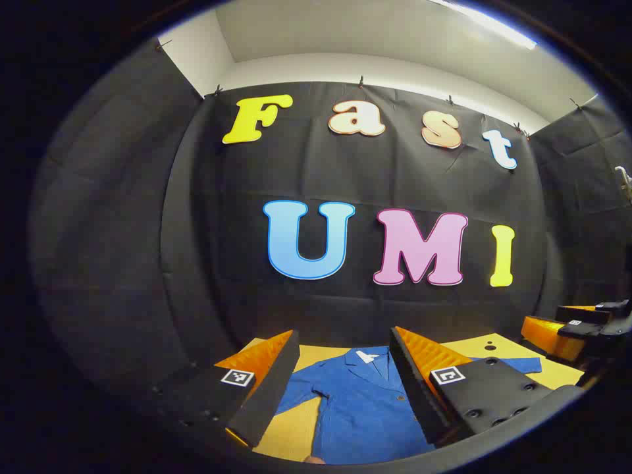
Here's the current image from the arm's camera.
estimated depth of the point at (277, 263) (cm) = 73
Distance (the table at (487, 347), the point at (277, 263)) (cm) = 89
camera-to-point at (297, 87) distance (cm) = 82
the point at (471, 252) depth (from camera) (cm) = 64
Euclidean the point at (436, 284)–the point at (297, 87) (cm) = 121
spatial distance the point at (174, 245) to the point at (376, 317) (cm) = 85
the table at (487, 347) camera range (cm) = 49
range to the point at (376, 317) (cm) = 67
